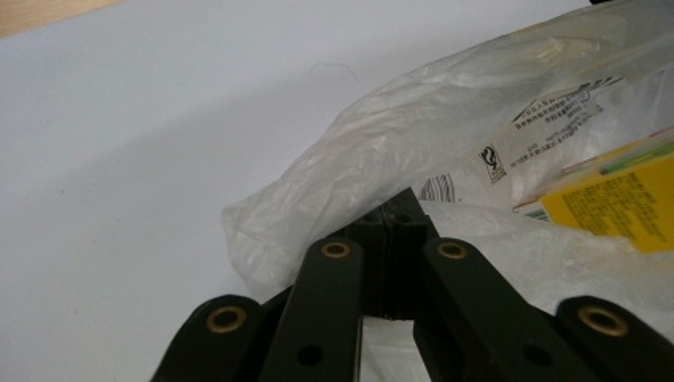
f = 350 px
what is distance of the spot at (603,339) to the camera
Options: 0.13 meters | 0.21 meters | 0.05 meters | 0.08 meters
Answer: 0.05 meters
what is distance of the spot at (606,307) to the camera
Options: 0.12 meters | 0.06 meters
Answer: 0.06 meters
what is distance of the spot at (666,206) to the camera
Options: 0.14 meters | 0.09 meters | 0.05 meters
Answer: 0.14 meters
what is distance of the spot at (72,285) to the camera
Options: 0.19 meters | 0.14 meters
Answer: 0.14 meters
what is distance of the spot at (652,218) to the camera
Options: 0.33 meters | 0.15 meters | 0.71 meters
Answer: 0.15 meters
